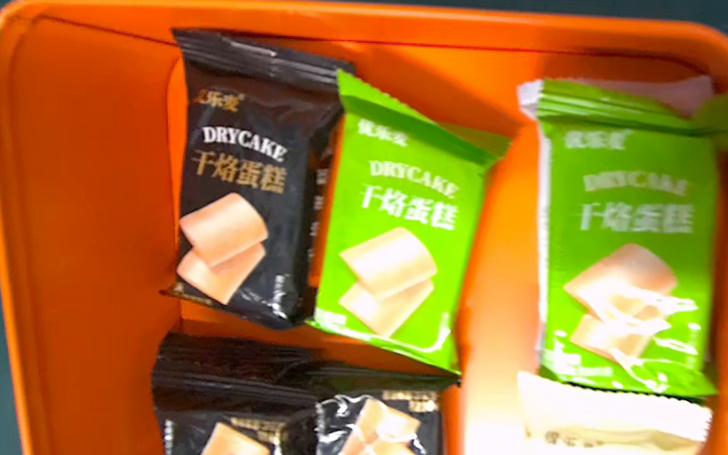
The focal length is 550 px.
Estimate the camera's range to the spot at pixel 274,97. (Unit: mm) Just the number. 189
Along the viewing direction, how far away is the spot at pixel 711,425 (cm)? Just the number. 13.2
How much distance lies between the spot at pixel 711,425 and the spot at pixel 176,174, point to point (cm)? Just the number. 19.1
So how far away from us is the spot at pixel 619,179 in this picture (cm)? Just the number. 13.3
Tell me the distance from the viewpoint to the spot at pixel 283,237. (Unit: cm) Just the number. 19.0
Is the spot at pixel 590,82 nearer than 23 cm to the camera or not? Yes.
